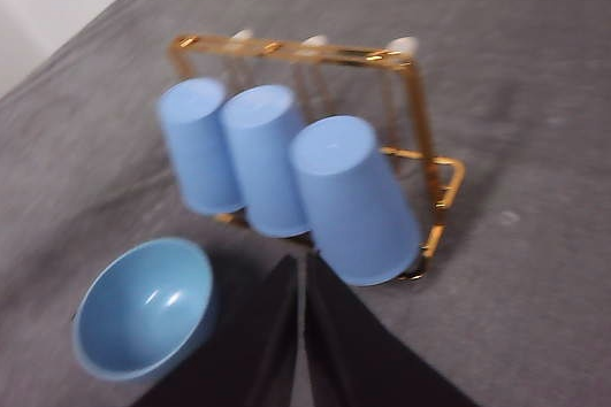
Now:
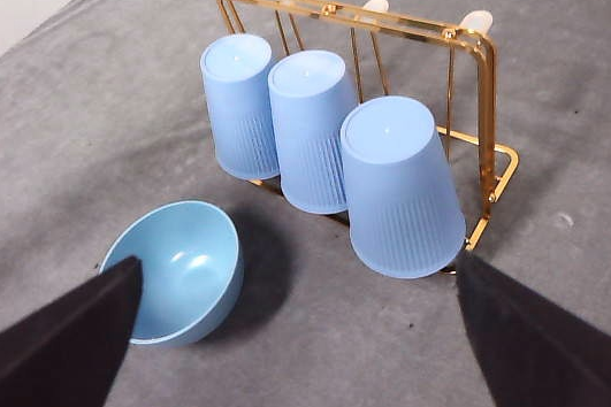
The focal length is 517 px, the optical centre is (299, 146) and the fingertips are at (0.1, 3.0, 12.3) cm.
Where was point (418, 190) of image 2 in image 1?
[367, 196]
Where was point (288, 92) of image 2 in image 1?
[242, 124]
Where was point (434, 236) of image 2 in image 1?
[389, 239]
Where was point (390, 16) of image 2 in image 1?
[328, 48]
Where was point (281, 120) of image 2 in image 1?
[238, 151]
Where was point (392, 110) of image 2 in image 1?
[336, 127]
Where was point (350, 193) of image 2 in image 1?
[309, 210]
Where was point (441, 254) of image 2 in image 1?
[398, 256]
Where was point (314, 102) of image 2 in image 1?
[268, 130]
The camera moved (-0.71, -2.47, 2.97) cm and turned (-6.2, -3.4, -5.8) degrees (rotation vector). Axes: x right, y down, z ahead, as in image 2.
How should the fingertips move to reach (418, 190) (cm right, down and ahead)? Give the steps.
In image 1: (367, 196)
Lens distortion: small
Corrected for the turn = (367, 196) rotated by (6.2, 3.4, 5.8) degrees = (395, 148)
Disparity in y = 148 − 190 = -42 px
Pixels from centre = 148 − 146 = 2 px
Depth = (focal length × move down − pixels from centre × move ahead) / disparity = (517 × (-2.47) − 2 × 2.97) / (-42) = (-1276.99 − 5.94) / (-42) = -1282.93 / (-42) = 30.5 cm
Right of the camera = (x − centre x) × depth / focal length = (418 − 299) × 30.5 / 517 = 7.0 cm
Down from the camera = (y − centre y) × depth / focal length = (190 − 146) × 30.5 / 517 = 2.6 cm
Offset = (right, down, depth) − fingertips = (7.0, 2.6, 30.5) − (0.1, 3.0, 12.3) = (6.9, -0.4, 18.2) cm
Would closing now pinch that exact spot? no
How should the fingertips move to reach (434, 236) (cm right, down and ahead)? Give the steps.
In image 1: (389, 239)
Lens distortion: small
Corrected for the turn = (389, 239) rotated by (6.2, 3.4, 5.8) degrees = (412, 193)
Disparity in y = 193 − 236 = -43 px
Pixels from centre = 193 − 146 = 47 px
Depth = (focal length × move down − pixels from centre × move ahead) / disparity = (517 × (-2.47) − 47 × 2.97) / (-43) = (-1276.99 − 139.59) / (-43) = -1416.58 / (-43) = 32.9 cm
Right of the camera = (x − centre x) × depth / focal length = (434 − 299) × 32.9 / 517 = 8.6 cm
Down from the camera = (y − centre y) × depth / focal length = (236 − 146) × 32.9 / 517 = 5.7 cm
Offset = (right, down, depth) − fingertips = (8.6, 5.7, 32.9) − (0.1, 3.0, 12.3) = (8.5, 2.7, 20.6) cm
Would closing now pinch that exact spot? no
